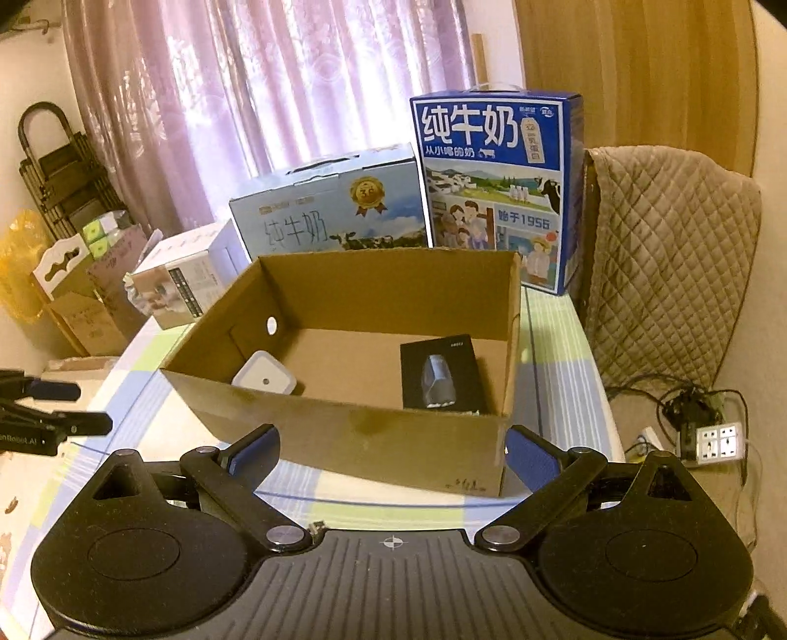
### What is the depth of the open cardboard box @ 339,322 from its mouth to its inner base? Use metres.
0.126

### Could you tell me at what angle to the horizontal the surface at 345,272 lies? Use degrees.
89

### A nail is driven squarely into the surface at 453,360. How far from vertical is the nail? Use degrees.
1

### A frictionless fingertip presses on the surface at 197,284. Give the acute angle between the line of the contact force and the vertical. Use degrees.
89

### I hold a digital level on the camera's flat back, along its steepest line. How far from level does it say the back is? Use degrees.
51

